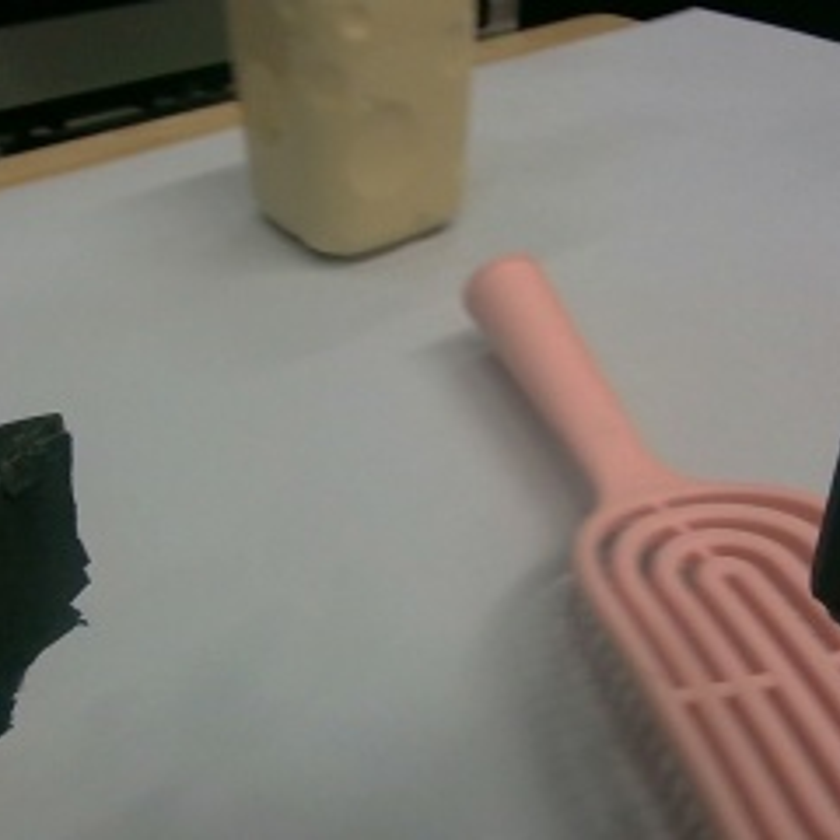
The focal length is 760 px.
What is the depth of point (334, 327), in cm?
30.4
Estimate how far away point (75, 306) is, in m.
0.320
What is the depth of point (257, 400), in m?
0.271
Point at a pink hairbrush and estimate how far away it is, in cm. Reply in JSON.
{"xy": [764, 691], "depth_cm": 15.1}
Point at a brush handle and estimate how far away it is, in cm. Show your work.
Position in the image: (516, 306)
Edges: (537, 402), (596, 364)
Size in the image = sqrt((596 - 537)^2 + (402 - 364)^2) = 70 px
Real size ≈ 2.3 cm
Distance = focal length * real size / size in the image = 760 * 2.3 / 70 = 25.0 cm
